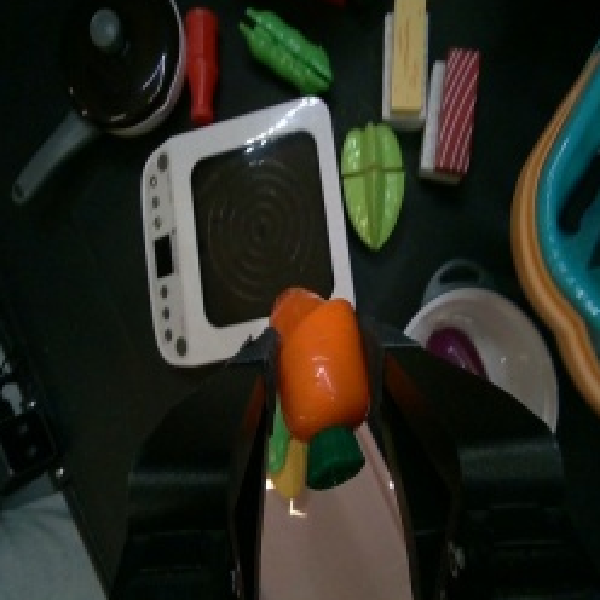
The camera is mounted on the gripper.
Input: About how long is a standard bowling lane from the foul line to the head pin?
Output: About 18 metres (60 feet)
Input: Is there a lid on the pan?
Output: Yes, it has a lid.
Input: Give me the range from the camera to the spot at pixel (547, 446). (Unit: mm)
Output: roughly 72mm
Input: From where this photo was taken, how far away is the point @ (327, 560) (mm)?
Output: roughly 323mm
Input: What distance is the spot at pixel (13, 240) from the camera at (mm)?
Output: roughly 381mm
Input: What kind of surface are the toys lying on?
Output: A dark, black surface
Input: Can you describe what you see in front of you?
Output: I see a dark surface scattered with toy kitchen items, including a white toy stove, a pan with a lid and several pieces of play food. An orange toy carrot with a green top is between the dark jaws of my gripper. A white bowl with something purple in it and part of a teal and orange object are on the right.
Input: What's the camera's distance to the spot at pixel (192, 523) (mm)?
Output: roughly 71mm
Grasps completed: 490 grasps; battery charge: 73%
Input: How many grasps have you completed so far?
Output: I have completed 490 grasps.
